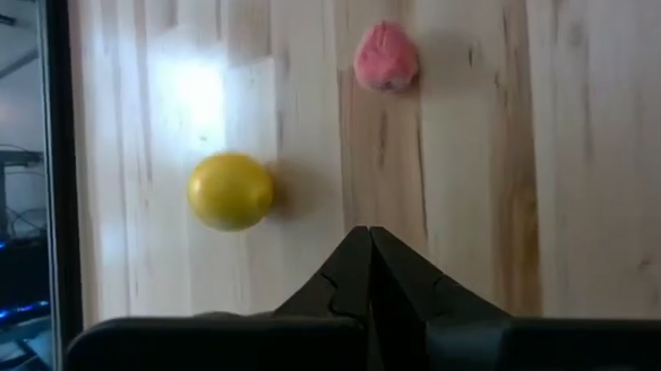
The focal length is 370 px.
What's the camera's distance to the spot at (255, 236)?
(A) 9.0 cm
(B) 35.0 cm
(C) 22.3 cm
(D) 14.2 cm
(C)
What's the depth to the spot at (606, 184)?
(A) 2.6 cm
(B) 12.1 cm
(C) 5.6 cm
(B)
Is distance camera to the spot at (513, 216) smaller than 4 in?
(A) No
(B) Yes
(A)
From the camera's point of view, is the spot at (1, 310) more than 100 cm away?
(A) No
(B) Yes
(B)
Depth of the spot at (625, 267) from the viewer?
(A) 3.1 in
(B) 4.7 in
(B)
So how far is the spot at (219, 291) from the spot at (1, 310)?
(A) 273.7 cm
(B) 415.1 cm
(A)
